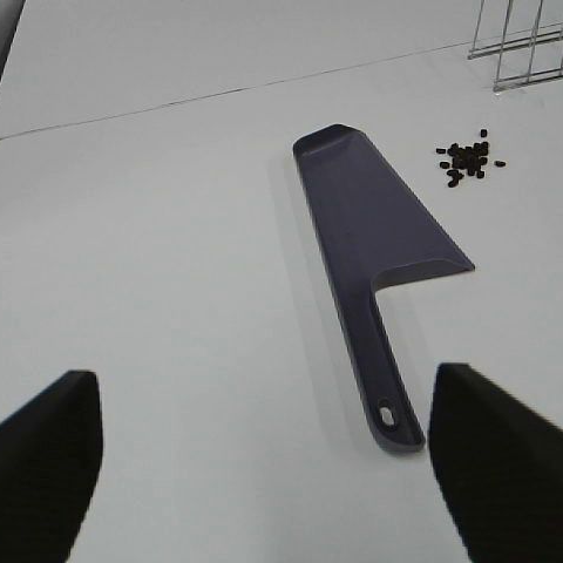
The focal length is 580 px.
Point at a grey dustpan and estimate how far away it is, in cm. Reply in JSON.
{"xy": [377, 224], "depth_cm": 48.4}
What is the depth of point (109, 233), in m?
0.52
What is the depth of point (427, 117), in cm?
57.5
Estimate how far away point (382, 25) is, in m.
0.70
